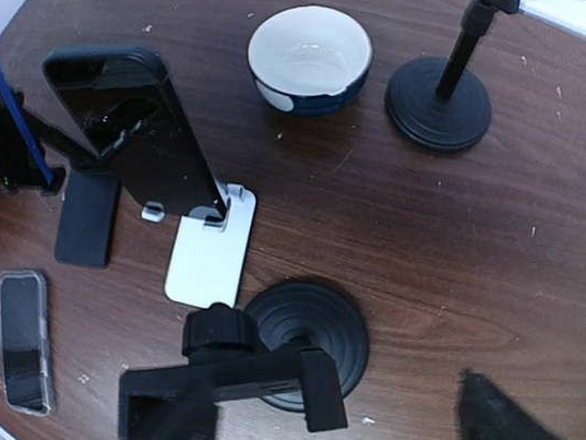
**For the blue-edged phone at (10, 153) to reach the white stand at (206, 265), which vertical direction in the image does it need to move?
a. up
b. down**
b.

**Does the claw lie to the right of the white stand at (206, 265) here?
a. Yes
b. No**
a.

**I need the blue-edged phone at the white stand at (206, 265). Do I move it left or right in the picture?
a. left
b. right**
b.

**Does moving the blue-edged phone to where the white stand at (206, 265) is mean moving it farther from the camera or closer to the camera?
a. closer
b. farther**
b.

